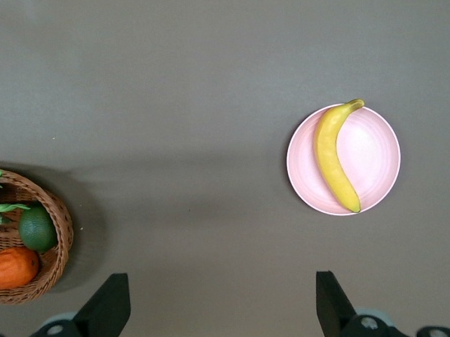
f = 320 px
Say how far the tool tip is from the banana.
Answer:
41.1 centimeters
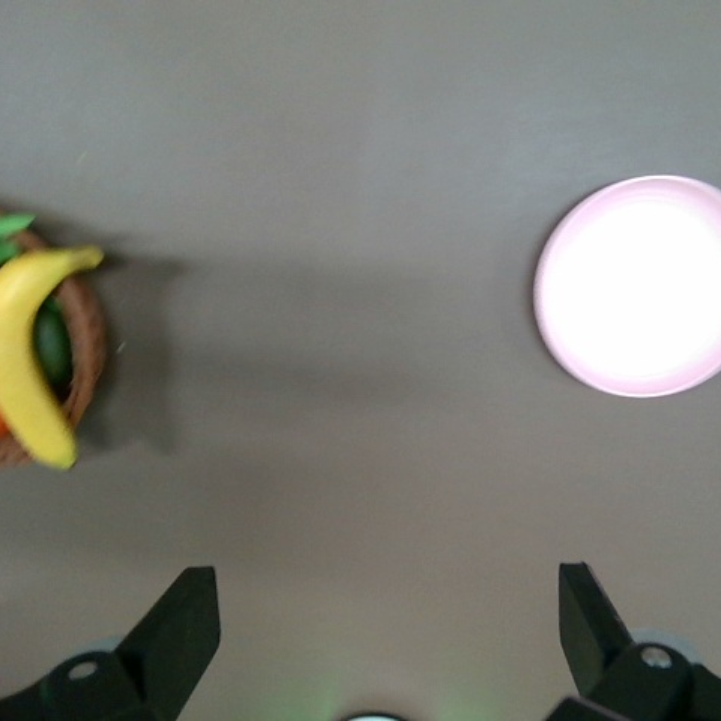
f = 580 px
Say how far the tool tip is from the banana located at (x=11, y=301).
Answer:
44.6 centimeters
